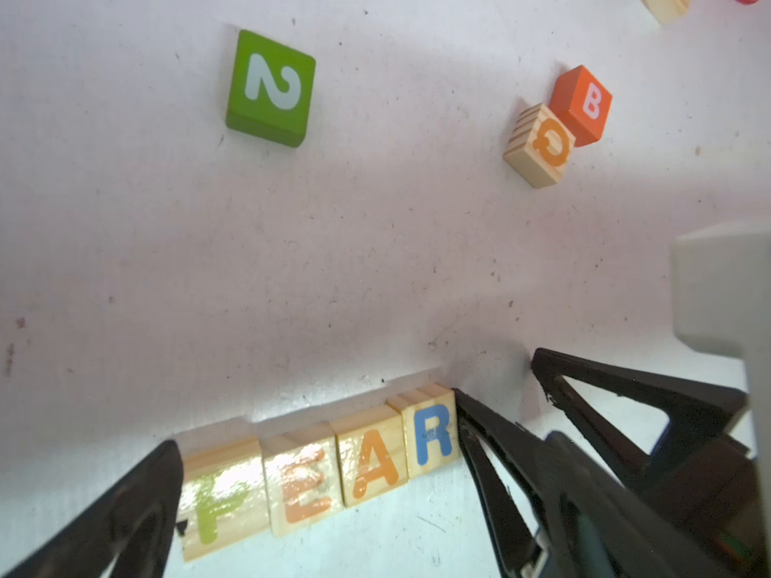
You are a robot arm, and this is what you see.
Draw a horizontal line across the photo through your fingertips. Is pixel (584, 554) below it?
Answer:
Yes
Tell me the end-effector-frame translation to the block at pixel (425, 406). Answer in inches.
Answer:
Right 1.4 in, down 1.3 in, forward 1.9 in
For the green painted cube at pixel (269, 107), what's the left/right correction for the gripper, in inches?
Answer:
Left 1.1 in
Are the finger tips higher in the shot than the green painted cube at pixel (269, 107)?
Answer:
No
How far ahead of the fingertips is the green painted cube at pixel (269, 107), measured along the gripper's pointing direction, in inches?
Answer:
3.0 in
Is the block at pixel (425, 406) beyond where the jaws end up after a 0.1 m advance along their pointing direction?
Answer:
No
